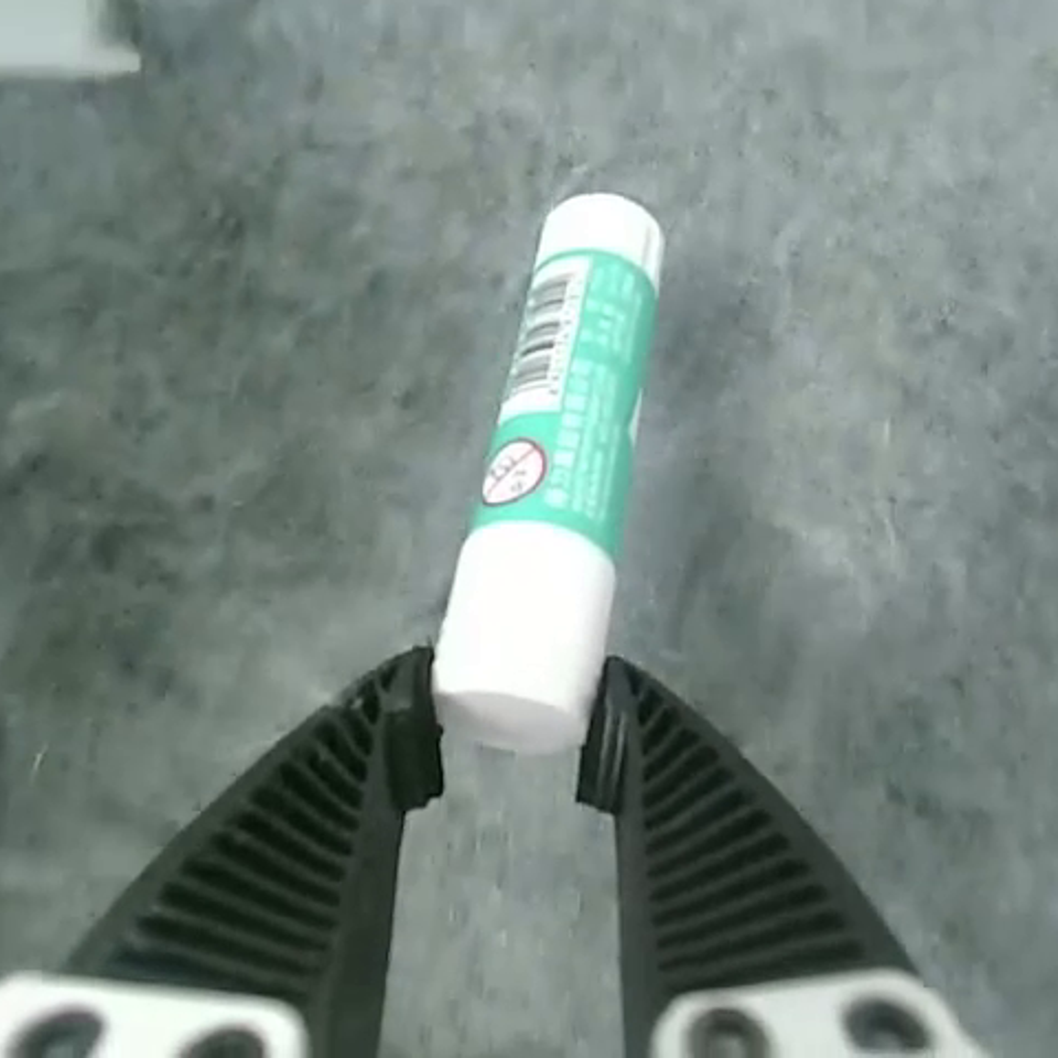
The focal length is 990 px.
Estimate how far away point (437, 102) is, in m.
0.23
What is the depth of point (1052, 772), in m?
0.20
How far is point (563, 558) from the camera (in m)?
0.14
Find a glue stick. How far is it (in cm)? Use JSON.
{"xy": [521, 644], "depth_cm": 12.9}
